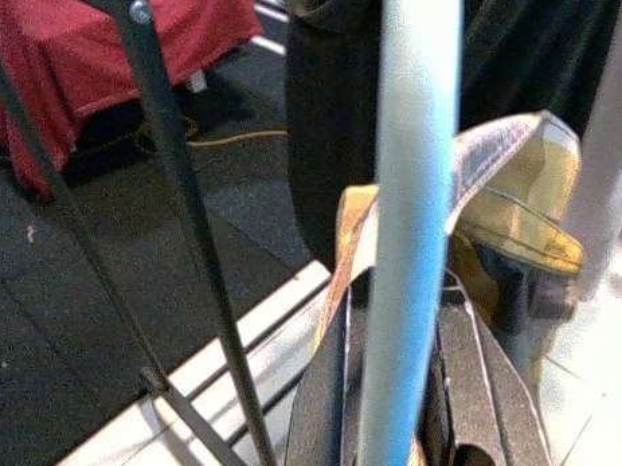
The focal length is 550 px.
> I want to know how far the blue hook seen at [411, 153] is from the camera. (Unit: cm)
5.8 centimetres
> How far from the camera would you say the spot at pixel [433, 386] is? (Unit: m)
0.075 metres
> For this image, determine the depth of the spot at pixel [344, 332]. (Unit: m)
0.082 metres
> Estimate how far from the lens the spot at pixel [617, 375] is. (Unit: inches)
40.3 inches
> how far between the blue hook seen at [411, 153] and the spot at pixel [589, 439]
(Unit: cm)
107.9 centimetres
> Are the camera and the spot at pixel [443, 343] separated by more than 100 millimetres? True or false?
false
